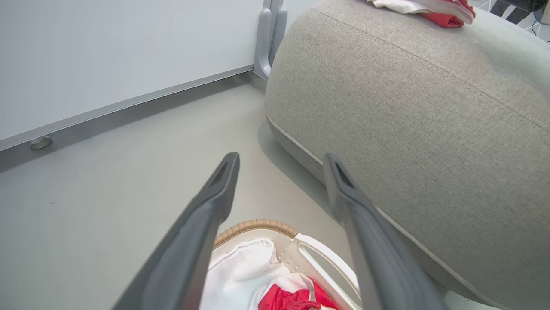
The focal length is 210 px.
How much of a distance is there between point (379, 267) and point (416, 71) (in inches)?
10.51

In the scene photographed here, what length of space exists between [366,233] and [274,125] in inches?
14.60

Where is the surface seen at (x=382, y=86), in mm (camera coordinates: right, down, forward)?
(136, -78, 264)

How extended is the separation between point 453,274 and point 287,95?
14.92 inches

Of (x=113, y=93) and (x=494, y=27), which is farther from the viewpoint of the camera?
(x=113, y=93)

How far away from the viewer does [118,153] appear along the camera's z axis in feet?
1.432

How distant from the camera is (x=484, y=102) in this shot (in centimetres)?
21.8

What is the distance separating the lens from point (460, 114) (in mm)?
226

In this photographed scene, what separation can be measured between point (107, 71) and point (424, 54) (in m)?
0.521

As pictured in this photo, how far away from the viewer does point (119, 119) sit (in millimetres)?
496

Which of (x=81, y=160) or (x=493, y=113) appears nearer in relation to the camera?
(x=493, y=113)

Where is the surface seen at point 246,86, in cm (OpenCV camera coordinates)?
(-9.7, -20.7, 70.3)

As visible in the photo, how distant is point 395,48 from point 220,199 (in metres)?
0.288

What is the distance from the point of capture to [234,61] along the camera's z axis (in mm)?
603

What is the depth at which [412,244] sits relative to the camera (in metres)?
0.319

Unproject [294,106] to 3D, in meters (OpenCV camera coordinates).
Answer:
(0.033, -0.073, 0.367)

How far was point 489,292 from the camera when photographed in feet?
0.866

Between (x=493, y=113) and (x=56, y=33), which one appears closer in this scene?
(x=493, y=113)

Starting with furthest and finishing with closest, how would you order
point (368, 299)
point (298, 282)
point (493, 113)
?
1. point (298, 282)
2. point (493, 113)
3. point (368, 299)

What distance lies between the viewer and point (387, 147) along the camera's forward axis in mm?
282

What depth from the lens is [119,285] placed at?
0.958ft

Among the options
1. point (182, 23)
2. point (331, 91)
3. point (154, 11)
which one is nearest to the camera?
point (331, 91)

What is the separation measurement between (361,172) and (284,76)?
0.675 ft
